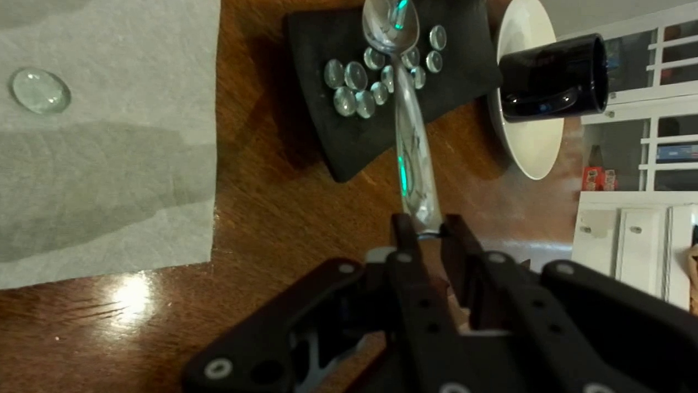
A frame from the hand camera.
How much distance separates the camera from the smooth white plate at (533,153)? about 0.521 m
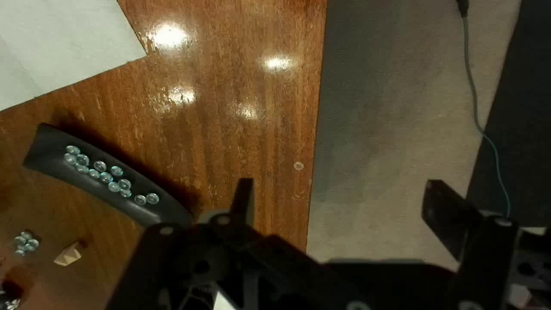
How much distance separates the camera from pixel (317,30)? about 0.378 m
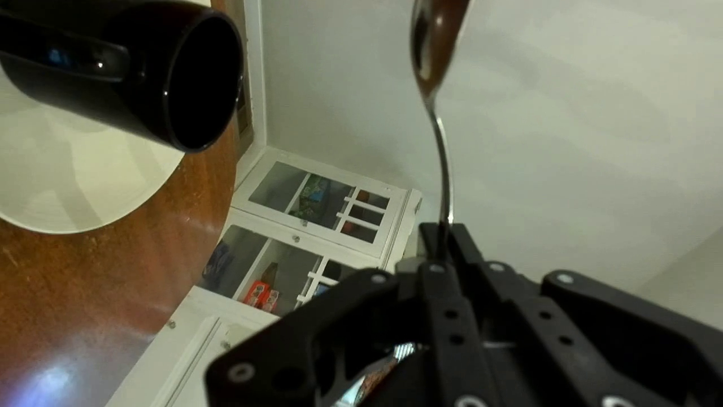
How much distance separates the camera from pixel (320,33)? about 1.871 m
